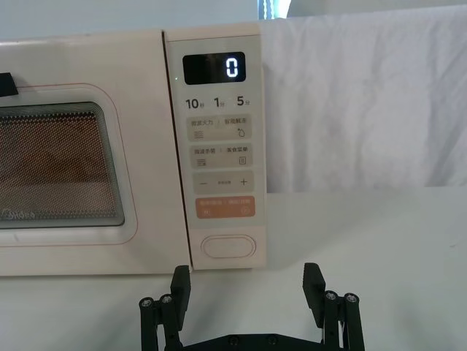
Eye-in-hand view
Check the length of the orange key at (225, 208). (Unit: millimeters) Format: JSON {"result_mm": 58}
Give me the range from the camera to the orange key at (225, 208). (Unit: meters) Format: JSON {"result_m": 0.287}
